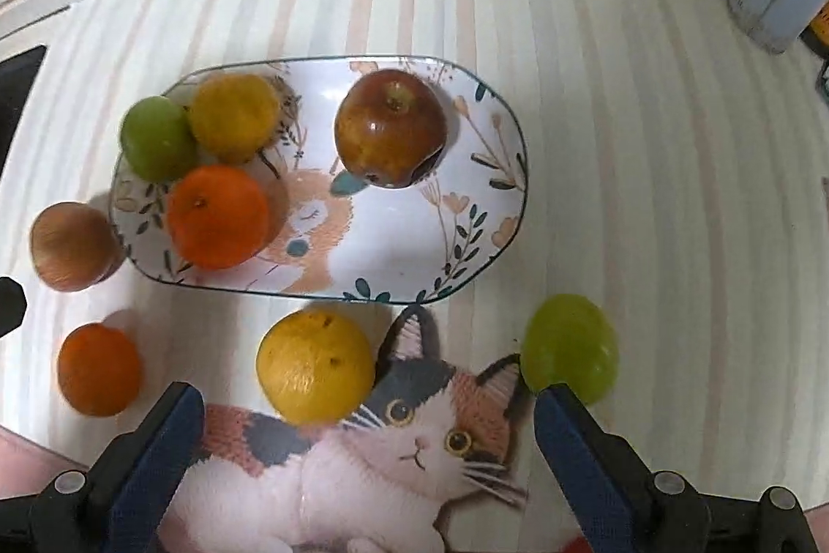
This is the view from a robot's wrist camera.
<question>If this photo were rotated 90 degrees counterclockwise, would the orange located at 219,215 end up above or below the green fruit located at 570,347?</question>
<answer>Below</answer>
<question>To set a block down between the red-brown apple located at 389,127 and the green apple located at 156,137 in the image, which side of the red-brown apple located at 389,127 should it go on, right or left?</question>
<answer>Left</answer>
<question>If the green apple located at 156,137 and the green fruit located at 570,347 exchange spots in this image, where does the green fruit located at 570,347 sit relative to the green apple located at 156,137, right or left?</question>
<answer>Left</answer>
<question>To bring the reddish apple located at 72,247 to the middle of the view, should the viewport pan left or right?</question>
<answer>Left</answer>
<question>Starting at the yellow citrus and applying the offset to the reddish apple located at 72,247 twice, on which side of the reddish apple located at 72,247 do you land, left or right?</question>
<answer>Left</answer>
